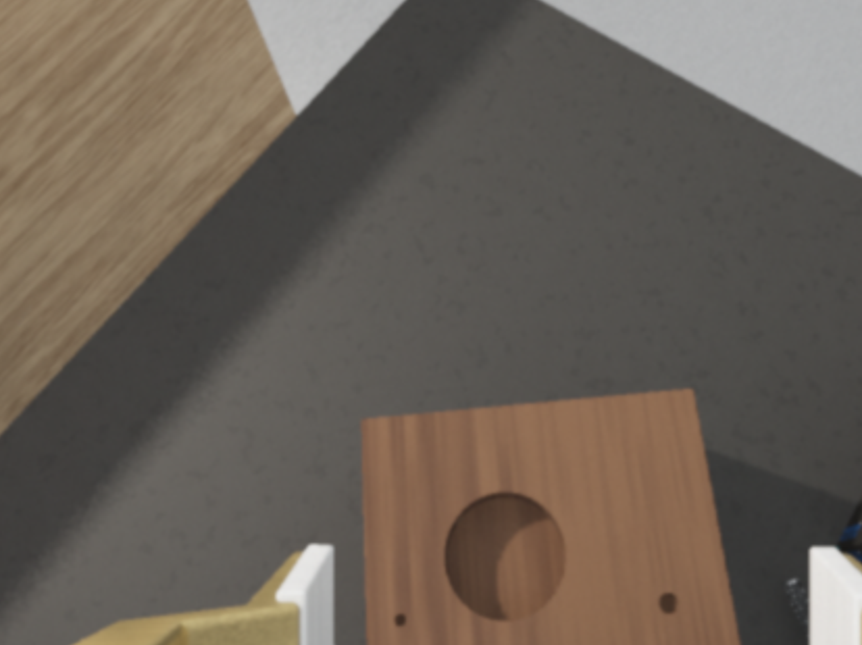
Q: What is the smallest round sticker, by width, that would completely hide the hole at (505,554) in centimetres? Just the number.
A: 4
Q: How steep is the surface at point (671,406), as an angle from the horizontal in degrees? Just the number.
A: 0
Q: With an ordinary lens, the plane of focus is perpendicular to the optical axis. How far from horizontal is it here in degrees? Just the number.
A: 19
